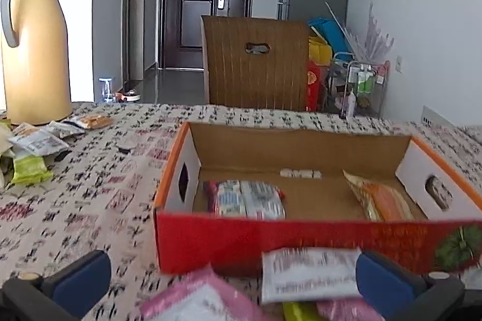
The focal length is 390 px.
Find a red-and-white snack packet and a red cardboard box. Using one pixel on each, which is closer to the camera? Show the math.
Red-and-white snack packet: pixel (244, 198), depth ≈ 39.3 cm
Red cardboard box: pixel (293, 239), depth ≈ 30.8 cm
Comparison: 30.8 < 39.3
Answer: red cardboard box
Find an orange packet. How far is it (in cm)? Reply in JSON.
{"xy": [386, 201], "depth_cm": 42.2}
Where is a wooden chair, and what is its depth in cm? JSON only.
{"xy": [257, 62], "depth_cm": 130.3}
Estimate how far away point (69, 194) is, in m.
0.446
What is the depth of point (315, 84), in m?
2.050
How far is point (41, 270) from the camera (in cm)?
31.5
